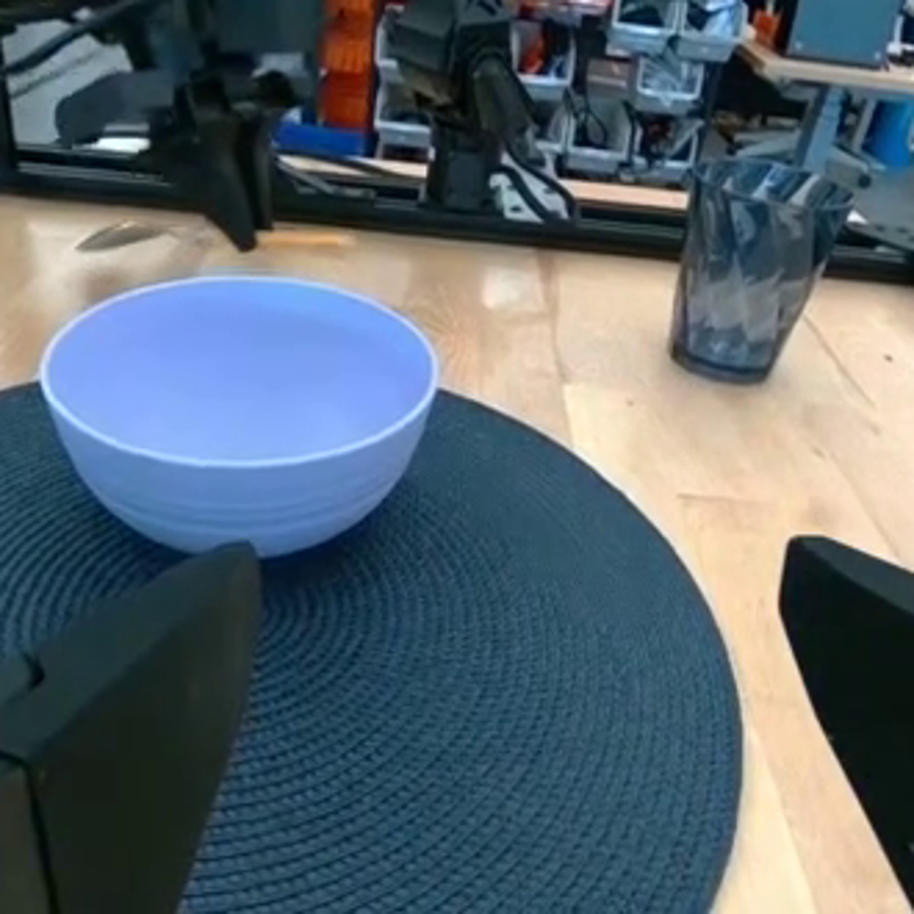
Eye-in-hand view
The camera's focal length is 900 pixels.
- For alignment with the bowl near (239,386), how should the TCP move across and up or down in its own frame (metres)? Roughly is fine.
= 0.10 to the left / 0.07 down
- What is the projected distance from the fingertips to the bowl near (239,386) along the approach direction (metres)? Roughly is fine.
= 0.29
